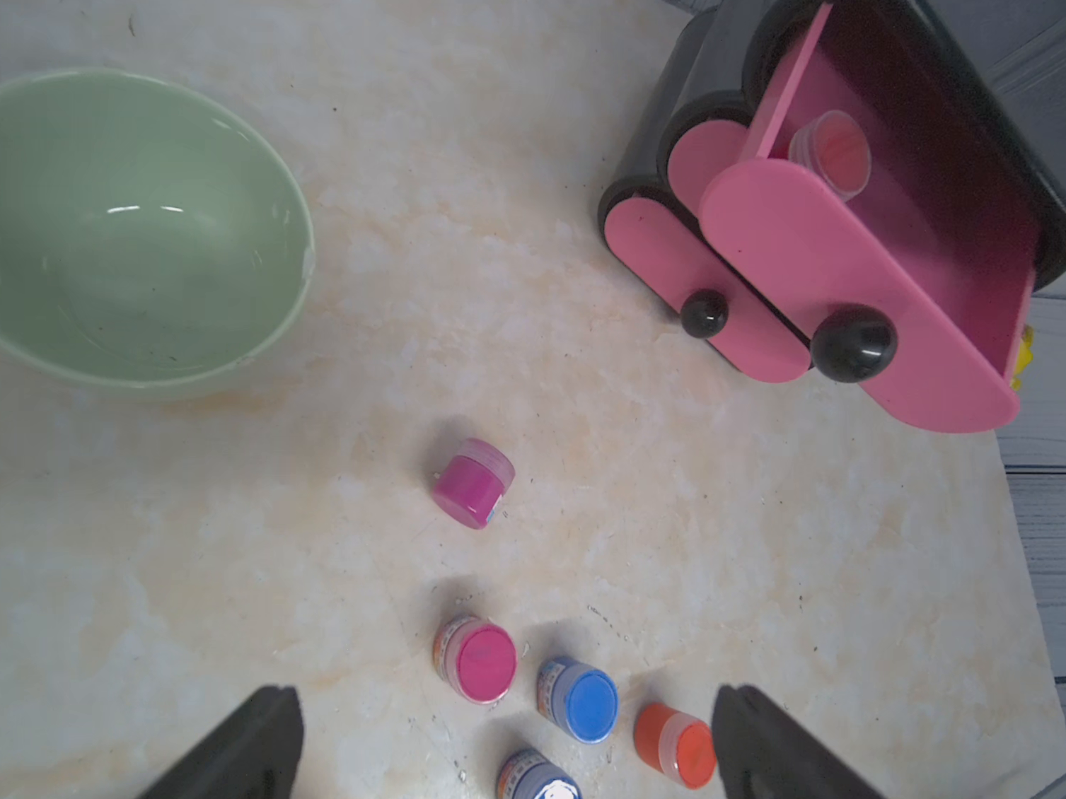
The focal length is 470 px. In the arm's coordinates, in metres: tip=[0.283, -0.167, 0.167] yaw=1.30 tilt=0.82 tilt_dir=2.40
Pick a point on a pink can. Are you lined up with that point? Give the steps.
Pink can: pixel (474, 648)
Spot straight below the gripper: (351, 608)
Error right in the image: about 0.051 m
Error up in the image: about -0.016 m
Image right, in the arm's axes = (cos(yaw), sin(yaw)) = (cos(1.30), sin(1.30)) = (0.267, 0.964)
Image up, in the arm's axes = (-sin(yaw), cos(yaw)) = (-0.964, 0.267)
Move = error right * image right + error up * image up = 0.051 * (0.267, 0.964) + (-0.016) * (-0.964, 0.267) = (0.029, 0.045) m
Target = tip + move = (0.283, -0.167) + (0.029, 0.045) = (0.312, -0.122) m
Length of the move = sqrt(0.029^2 + 0.045^2) = 0.054 m
Lined up (within 0.02 m)? 0.054 >= 0.02, so no
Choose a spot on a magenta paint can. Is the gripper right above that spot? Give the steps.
Magenta paint can: pixel (479, 474)
Spot straight below the gripper: (351, 608)
Error right in the image: about 0.055 m
Error up in the image: about 0.060 m
Image right, in the arm's axes = (cos(yaw), sin(yaw)) = (cos(1.30), sin(1.30)) = (0.267, 0.964)
Image up, in the arm's axes = (-sin(yaw), cos(yaw)) = (-0.964, 0.267)
Move = error right * image right + error up * image up = 0.055 * (0.267, 0.964) + 0.060 * (-0.964, 0.267) = (-0.043, 0.069) m
Target = tip + move = (0.283, -0.167) + (-0.043, 0.069) = (0.240, -0.098) m
Length of the move = sqrt((-0.043)^2 + 0.069^2) = 0.081 m
Lined up (within 0.02 m)? 0.081 >= 0.02, so no
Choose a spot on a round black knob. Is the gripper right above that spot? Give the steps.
Round black knob: pixel (705, 306)
Spot straight below the gripper: (351, 608)
Error right in the image: about 0.212 m
Error up in the image: about 0.172 m
Image right, in the arm's axes = (cos(yaw), sin(yaw)) = (cos(1.30), sin(1.30)) = (0.267, 0.964)
Image up, in the arm's axes = (-sin(yaw), cos(yaw)) = (-0.964, 0.267)
Move = error right * image right + error up * image up = 0.212 * (0.267, 0.964) + 0.172 * (-0.964, 0.267) = (-0.109, 0.250) m
Target = tip + move = (0.283, -0.167) + (-0.109, 0.250) = (0.174, 0.083) m
Length of the move = sqrt((-0.109)^2 + 0.250^2) = 0.273 m
Lined up (within 0.02 m)? 0.273 >= 0.02, so no
